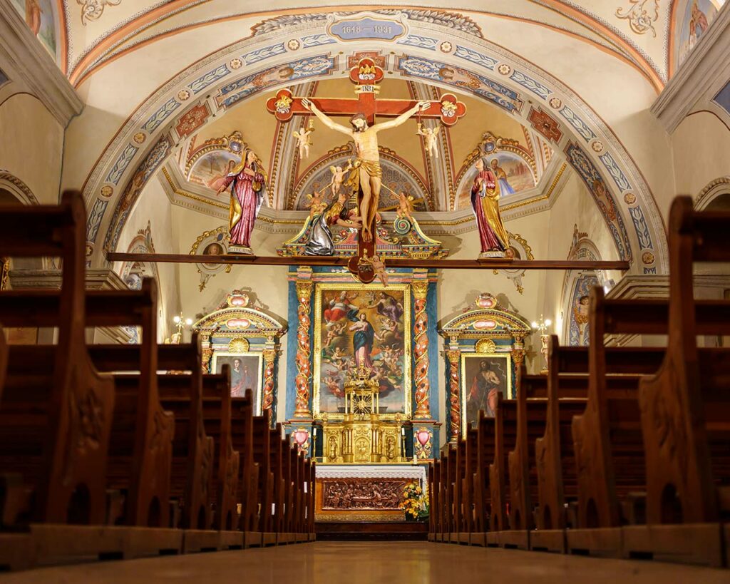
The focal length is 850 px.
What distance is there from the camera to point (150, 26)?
36.3 feet

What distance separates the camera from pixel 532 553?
147 inches

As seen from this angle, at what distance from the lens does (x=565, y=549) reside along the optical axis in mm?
3615

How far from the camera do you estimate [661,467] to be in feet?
9.33

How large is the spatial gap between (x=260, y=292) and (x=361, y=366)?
255 cm

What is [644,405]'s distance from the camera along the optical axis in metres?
3.01

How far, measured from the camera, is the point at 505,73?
11.7m

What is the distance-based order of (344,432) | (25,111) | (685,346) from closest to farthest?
(685,346)
(25,111)
(344,432)

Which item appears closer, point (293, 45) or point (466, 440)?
point (466, 440)

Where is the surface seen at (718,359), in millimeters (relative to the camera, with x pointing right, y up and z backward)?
(1217, -230, -2910)

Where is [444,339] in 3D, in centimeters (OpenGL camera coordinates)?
(157, -95, -1677)

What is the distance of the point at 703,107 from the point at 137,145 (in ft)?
23.1

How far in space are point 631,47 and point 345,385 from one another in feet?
26.3

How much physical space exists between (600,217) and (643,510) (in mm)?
11045

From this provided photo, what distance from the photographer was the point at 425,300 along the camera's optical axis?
1692 centimetres

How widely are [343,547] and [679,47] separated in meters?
7.72

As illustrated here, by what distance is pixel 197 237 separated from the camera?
16.8m

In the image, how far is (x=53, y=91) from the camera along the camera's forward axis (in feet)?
33.5

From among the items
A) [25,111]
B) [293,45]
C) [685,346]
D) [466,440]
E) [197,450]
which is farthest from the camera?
[293,45]

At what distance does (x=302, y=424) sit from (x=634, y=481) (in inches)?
463

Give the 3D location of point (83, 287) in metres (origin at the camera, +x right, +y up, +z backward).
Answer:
(-0.89, 0.02, -2.67)

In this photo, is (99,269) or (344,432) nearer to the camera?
(99,269)

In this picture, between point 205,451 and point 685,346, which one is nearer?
point 685,346
